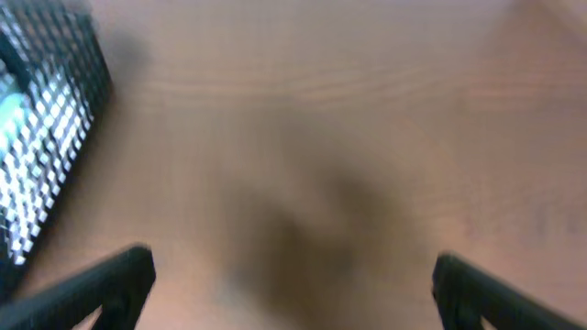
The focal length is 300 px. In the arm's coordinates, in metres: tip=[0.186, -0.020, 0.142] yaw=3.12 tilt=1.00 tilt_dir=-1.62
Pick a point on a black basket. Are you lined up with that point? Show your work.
Black basket: at (64, 81)
Going straight down, the gripper lands at: (281, 319)
Offset right in the image ≈ -0.195 m
Offset up in the image ≈ 0.176 m
Image right, in the arm's axes = (cos(yaw), sin(yaw)) = (cos(3.12), sin(3.12)) = (-1.000, 0.022)
Image up, in the arm's axes = (-sin(yaw), cos(yaw)) = (-0.022, -1.000)
Move = offset right × image right + offset up × image up = -0.195 × (-1.000, 0.022) + 0.176 × (-0.022, -1.000) = (0.191, -0.180) m
New position = tip + move = (0.186, -0.020) + (0.191, -0.180) = (0.377, -0.200) m
Length of the move = √(0.191² + (-0.180)²) = 0.262 m
Lined up (within 0.02 m)? 0.262 ≥ 0.02, so no
